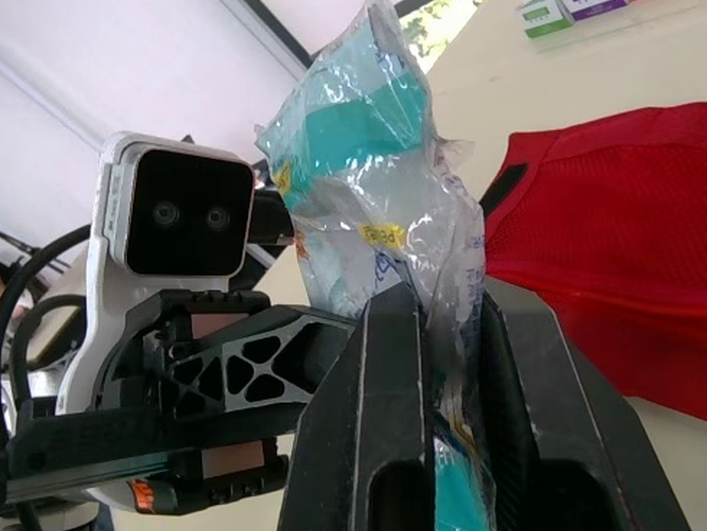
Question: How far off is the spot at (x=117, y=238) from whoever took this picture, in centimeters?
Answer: about 17.7 centimeters

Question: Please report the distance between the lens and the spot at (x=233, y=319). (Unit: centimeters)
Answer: about 17.0 centimeters

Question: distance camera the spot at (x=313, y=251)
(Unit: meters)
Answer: about 0.119 meters

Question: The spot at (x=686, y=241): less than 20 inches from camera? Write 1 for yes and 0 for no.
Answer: 1

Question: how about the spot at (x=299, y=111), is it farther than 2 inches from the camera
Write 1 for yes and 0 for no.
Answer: 1

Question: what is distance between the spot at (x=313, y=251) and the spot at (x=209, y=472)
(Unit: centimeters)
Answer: about 6.5 centimeters

